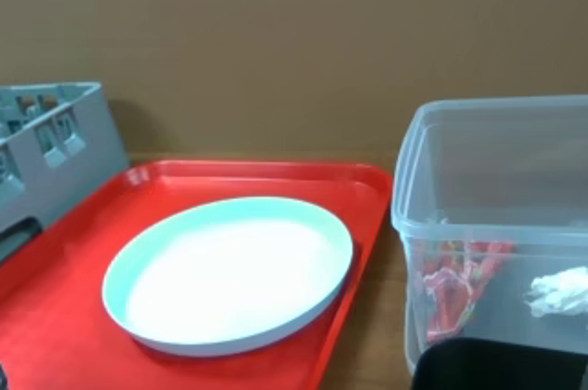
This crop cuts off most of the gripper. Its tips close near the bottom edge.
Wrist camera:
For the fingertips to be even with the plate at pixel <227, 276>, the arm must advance 30.7 centimeters.
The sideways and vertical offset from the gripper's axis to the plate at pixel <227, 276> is 5.2 centimeters left and 19.0 centimeters down.
